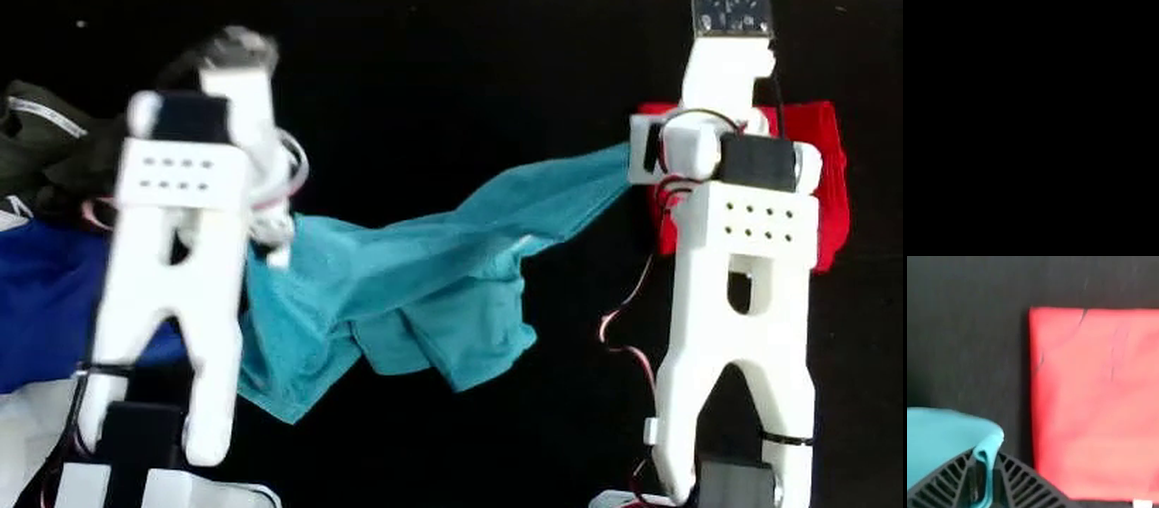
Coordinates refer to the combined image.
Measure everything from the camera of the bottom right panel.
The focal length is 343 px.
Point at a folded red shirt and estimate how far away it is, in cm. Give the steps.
Position in the image: (1124, 399)
Edge pixels: (1137, 310), (1137, 499)
Apparent span = 499 - 310 = 189 px
Actual span ≈ 15.4 cm
Distance = focal length · actual span / apparent span = 343 · 15.4 / 189 = 27.9 cm
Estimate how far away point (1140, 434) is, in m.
0.260
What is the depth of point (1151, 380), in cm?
27.7
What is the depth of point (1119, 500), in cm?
25.0
